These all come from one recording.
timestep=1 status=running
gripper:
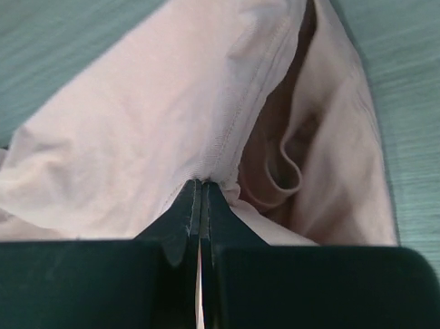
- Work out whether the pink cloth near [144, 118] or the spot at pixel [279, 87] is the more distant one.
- the pink cloth near [144, 118]
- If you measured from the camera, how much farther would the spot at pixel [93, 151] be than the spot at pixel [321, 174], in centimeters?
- roughly 10.9 centimeters
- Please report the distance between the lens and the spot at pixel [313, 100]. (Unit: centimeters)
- roughly 22.0 centimeters
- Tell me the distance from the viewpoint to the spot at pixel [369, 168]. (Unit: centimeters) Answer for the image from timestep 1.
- roughly 21.5 centimeters
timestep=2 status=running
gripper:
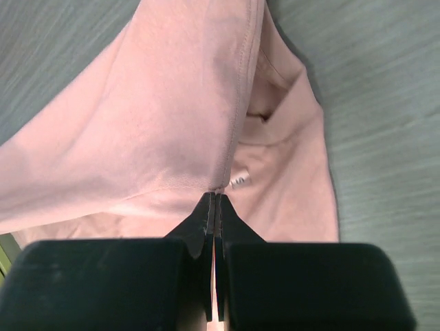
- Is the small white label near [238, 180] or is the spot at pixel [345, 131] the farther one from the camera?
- the small white label near [238, 180]
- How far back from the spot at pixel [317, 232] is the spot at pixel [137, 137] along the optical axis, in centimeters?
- roughly 4.5 centimeters
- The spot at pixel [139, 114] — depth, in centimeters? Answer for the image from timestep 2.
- roughly 25.4 centimeters
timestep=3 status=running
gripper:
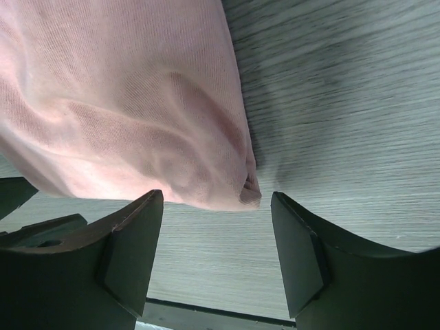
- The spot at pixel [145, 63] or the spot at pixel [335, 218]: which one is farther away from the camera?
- the spot at pixel [335, 218]
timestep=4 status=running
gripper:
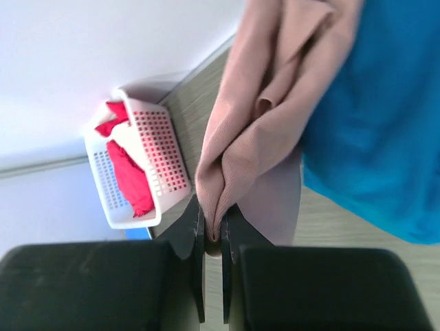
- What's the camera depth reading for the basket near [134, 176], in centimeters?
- roughly 57.1 centimeters
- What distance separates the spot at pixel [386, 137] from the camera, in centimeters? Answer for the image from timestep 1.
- roughly 21.5 centimeters
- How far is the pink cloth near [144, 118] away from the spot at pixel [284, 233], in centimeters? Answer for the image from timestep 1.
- roughly 15.6 centimeters
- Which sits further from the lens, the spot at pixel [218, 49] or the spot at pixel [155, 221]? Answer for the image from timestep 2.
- the spot at pixel [155, 221]
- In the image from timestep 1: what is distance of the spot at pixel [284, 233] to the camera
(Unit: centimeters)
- roughly 21.0 centimeters
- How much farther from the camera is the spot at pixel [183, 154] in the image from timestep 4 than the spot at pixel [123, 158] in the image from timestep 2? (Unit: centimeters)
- 29.2 centimeters
